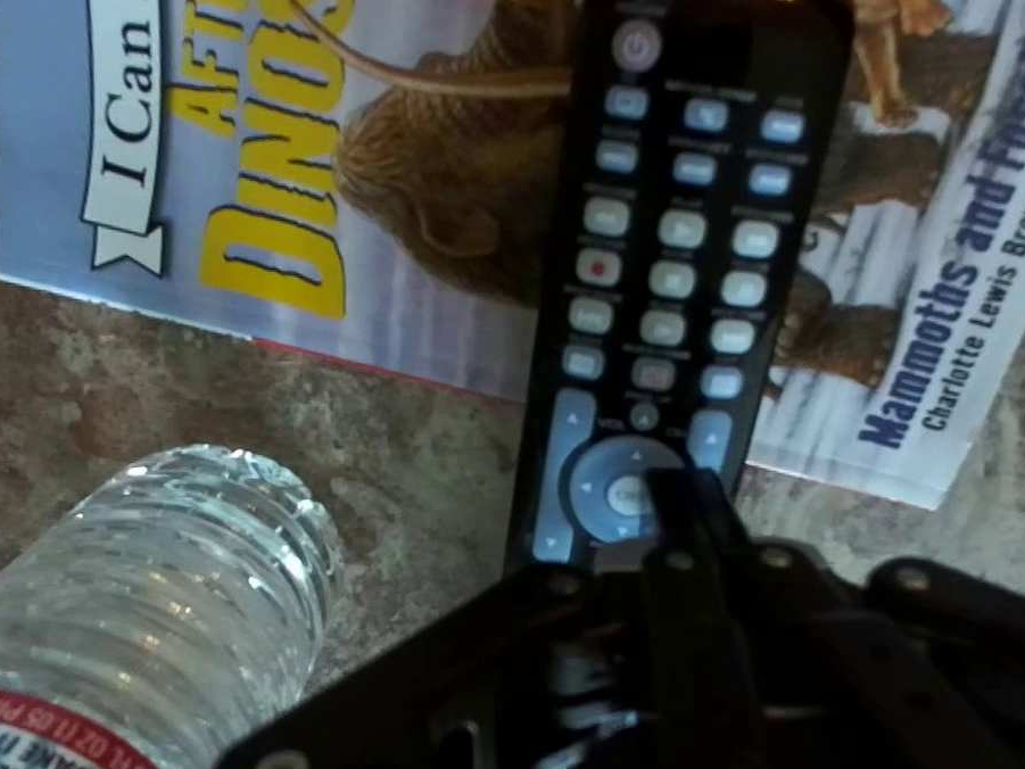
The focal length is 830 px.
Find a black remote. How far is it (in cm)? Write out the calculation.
Location: (709, 75)
Edge pixels: (546, 264), (785, 300)
Span in the image = √((785 − 546)² + (300 − 264)²) = 242 px
Real span ≈ 4.8 cm
Distance = focal length × real span / span in the image = 830 × 4.8 / 242 = 16.5 cm
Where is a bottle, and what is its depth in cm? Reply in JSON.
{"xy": [62, 709], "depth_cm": 12.4}
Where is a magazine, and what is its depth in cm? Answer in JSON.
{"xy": [254, 195], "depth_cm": 18.7}
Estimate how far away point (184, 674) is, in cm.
14.4
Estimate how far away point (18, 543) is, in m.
0.226
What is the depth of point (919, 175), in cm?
17.8
